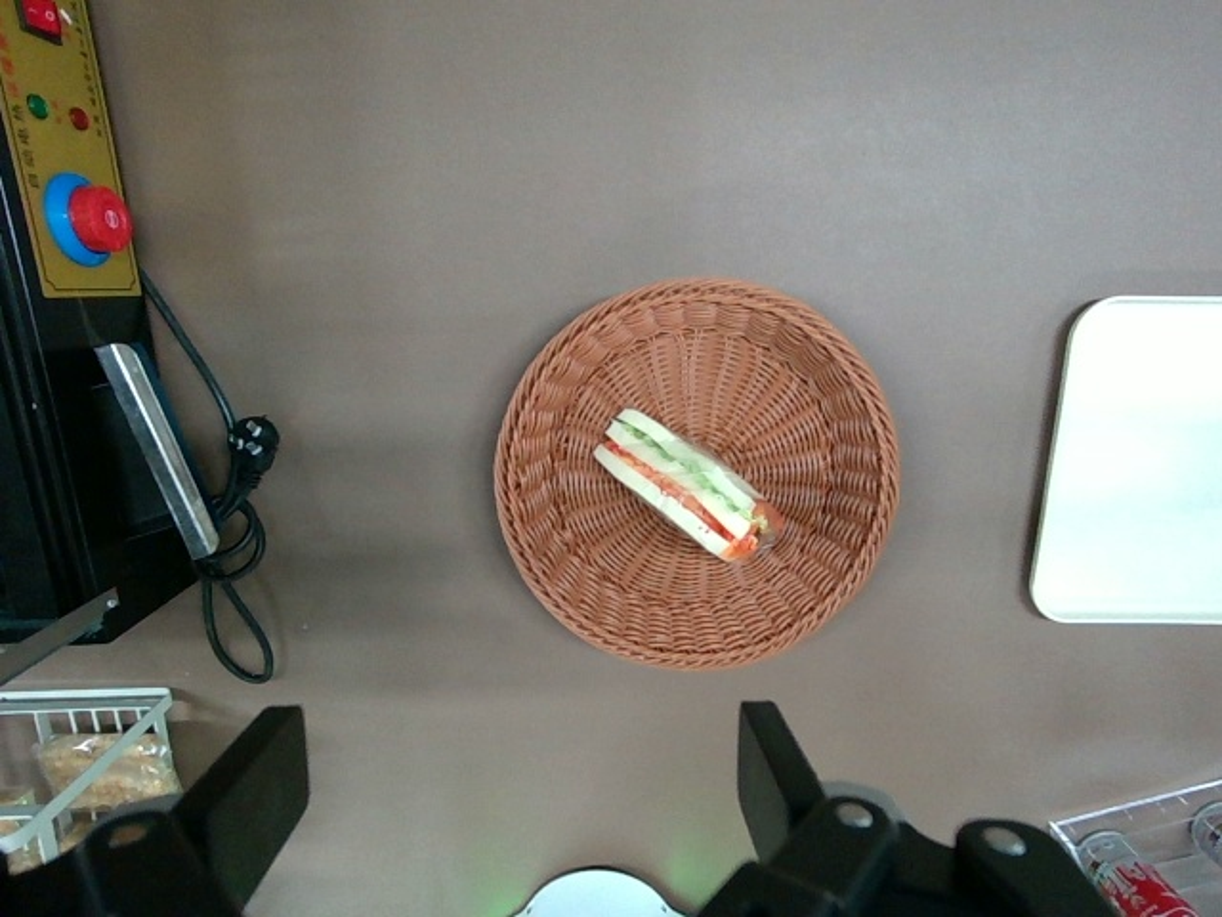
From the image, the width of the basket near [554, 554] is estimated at 29.4 cm.
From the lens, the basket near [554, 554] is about 57.9 cm away.
